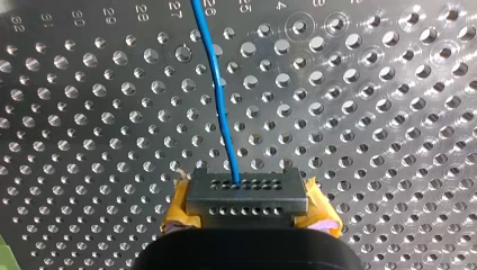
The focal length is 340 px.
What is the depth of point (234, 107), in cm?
22.0
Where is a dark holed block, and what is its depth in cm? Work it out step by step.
Position in the image: (259, 204)
Endpoints: (187, 199), (306, 197)
Size in the image = √((306 − 187)² + (199 − 197)²) = 119 px
Physical size ≈ 4.0 cm
Depth = focal length × physical size / size in the image = 340 × 4.0 / 119 = 11.4 cm
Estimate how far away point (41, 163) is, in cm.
25.8
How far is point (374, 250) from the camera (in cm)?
26.8
